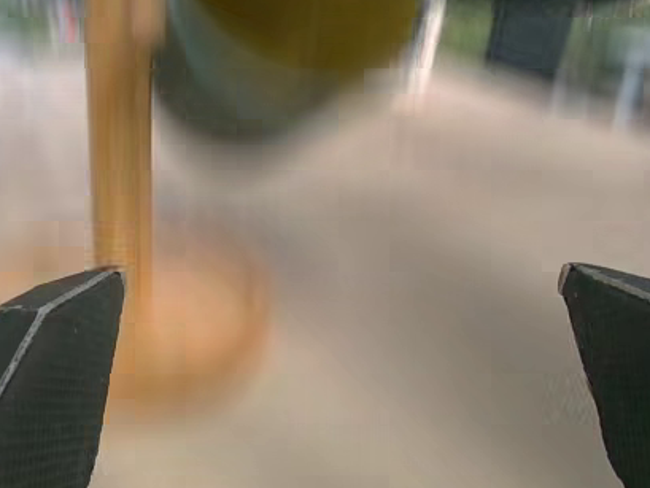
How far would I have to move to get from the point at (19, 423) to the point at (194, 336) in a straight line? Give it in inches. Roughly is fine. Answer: That's roughly 6 in.
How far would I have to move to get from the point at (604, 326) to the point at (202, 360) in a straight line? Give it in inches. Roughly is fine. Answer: That's roughly 6 in.
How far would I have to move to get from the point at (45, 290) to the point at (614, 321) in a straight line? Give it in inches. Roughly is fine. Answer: That's roughly 3 in.
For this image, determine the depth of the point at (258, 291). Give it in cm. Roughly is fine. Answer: The camera is 25 cm from the point at (258, 291).
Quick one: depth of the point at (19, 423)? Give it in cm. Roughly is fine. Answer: It's about 6 cm away.
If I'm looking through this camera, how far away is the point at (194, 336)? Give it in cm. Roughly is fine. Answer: Somewhere near 22 cm.
